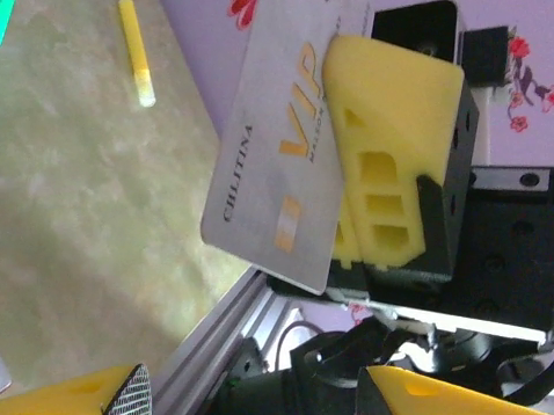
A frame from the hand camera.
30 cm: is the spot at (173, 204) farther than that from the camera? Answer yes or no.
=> yes
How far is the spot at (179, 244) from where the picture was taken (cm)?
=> 43.5 cm, roughly.
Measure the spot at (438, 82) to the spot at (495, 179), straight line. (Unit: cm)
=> Roughly 6.7 cm.
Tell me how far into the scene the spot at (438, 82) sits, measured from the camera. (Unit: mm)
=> Estimated at 115 mm.
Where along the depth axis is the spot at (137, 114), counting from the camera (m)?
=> It's about 0.451 m away.
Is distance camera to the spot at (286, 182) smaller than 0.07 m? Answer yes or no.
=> no
